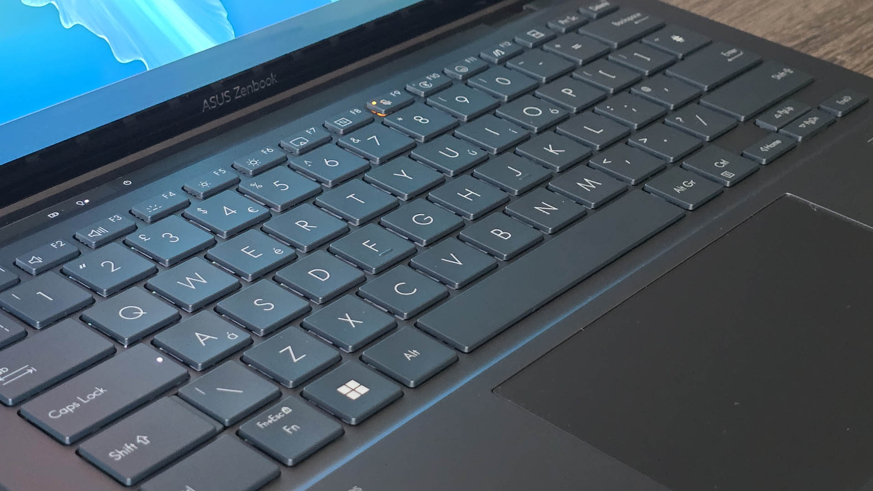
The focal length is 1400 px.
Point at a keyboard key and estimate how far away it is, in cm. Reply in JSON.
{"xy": [548, 271], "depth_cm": 38.4}
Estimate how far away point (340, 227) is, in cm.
39.5
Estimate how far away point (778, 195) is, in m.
0.424
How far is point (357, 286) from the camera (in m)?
0.376
